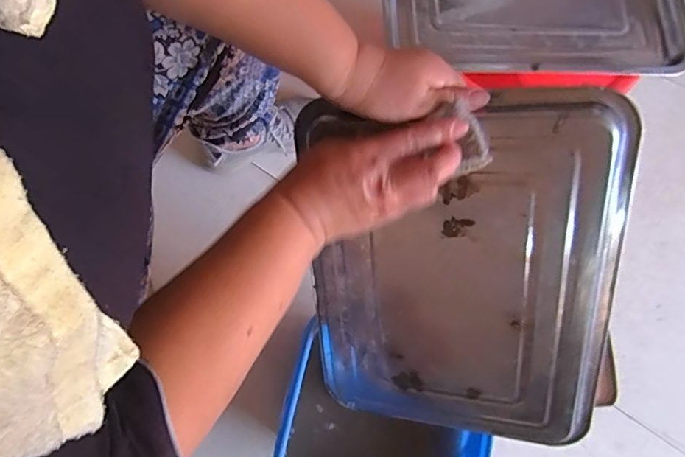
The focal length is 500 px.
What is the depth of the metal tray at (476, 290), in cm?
48.7
